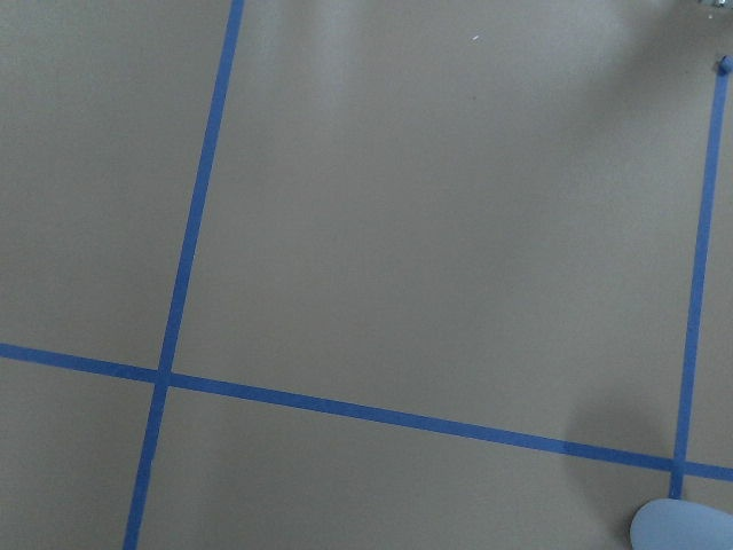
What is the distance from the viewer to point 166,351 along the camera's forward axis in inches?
15.85

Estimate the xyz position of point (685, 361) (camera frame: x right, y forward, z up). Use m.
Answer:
(0.251, 0.419, -0.066)

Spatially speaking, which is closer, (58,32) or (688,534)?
(688,534)

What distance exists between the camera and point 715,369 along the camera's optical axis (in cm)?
42.0

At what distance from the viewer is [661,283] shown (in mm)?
423

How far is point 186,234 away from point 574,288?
1.001 ft

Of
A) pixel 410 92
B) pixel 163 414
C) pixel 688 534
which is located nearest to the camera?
pixel 688 534

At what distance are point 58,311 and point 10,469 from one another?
0.12 meters

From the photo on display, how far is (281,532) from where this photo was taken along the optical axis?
1.301ft

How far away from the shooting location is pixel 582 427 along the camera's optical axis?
412mm

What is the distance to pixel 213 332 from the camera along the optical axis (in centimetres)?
40.5

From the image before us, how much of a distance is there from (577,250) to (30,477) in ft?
1.48

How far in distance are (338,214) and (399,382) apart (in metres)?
0.14

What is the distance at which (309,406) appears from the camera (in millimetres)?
404

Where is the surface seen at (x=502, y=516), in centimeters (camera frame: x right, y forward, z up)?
(10.3, 40.4, -18.1)

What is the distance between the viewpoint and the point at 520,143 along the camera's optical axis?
1.399 feet

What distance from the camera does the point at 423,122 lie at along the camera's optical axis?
0.42 meters

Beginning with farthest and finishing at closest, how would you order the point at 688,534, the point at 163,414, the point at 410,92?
the point at 410,92
the point at 163,414
the point at 688,534

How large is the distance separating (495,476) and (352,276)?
18.7cm

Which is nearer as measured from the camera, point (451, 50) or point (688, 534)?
point (688, 534)

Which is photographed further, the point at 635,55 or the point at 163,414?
the point at 635,55

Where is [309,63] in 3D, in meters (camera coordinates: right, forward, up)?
(-0.045, 0.423, 0.171)

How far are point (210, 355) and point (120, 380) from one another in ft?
0.23
